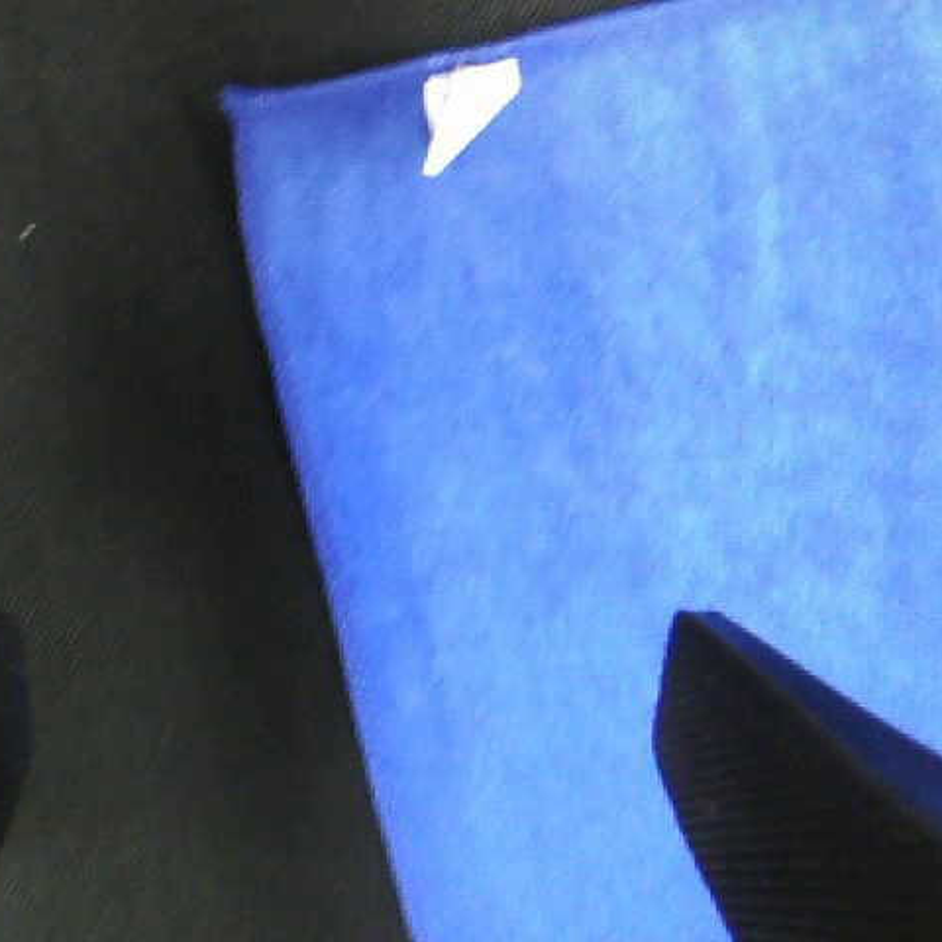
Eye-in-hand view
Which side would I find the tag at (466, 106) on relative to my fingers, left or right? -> Right!
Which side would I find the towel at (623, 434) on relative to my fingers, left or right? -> Right!
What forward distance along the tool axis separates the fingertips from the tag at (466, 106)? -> 0.18 m or so.
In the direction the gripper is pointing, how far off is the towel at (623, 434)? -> The towel at (623, 434): 0.16 m.
